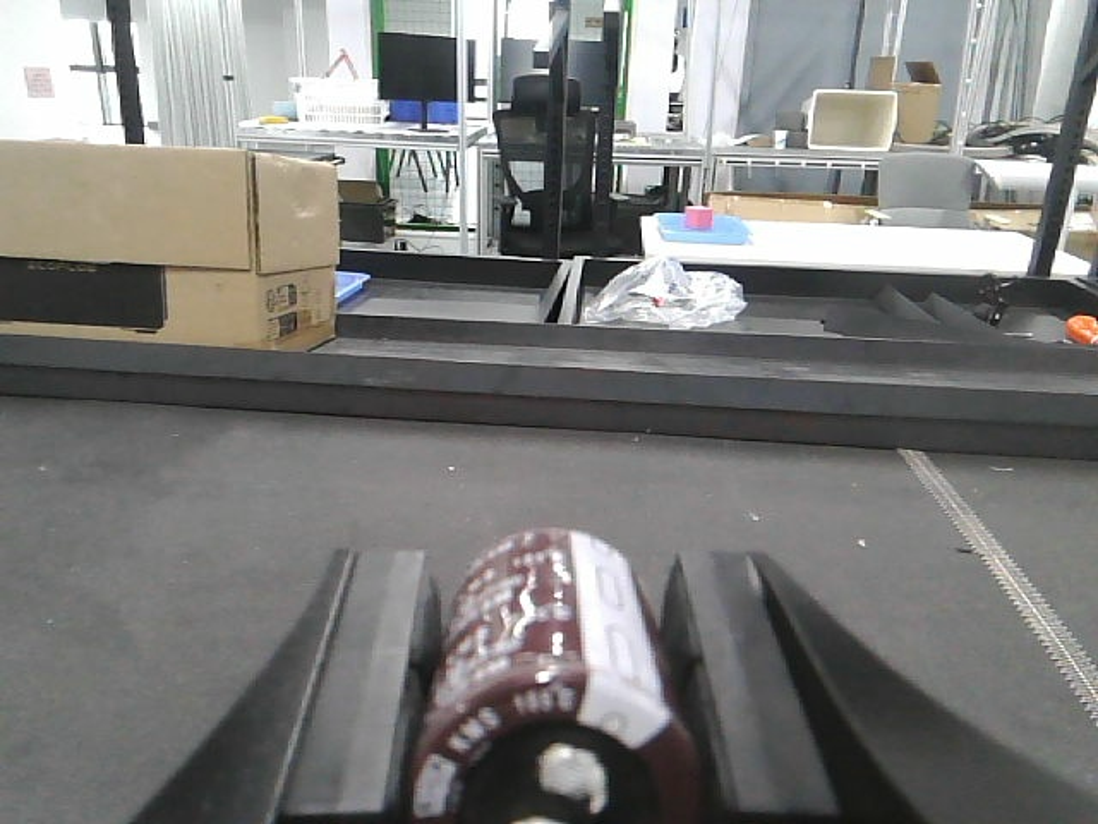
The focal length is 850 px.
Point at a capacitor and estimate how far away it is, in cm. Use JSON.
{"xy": [549, 689], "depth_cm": 8.3}
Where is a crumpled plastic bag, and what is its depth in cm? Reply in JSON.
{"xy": [668, 294], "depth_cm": 152.3}
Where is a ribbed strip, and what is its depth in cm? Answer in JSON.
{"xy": [995, 569], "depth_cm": 70.3}
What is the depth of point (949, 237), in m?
2.06
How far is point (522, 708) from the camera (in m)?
0.08
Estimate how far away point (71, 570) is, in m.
0.68
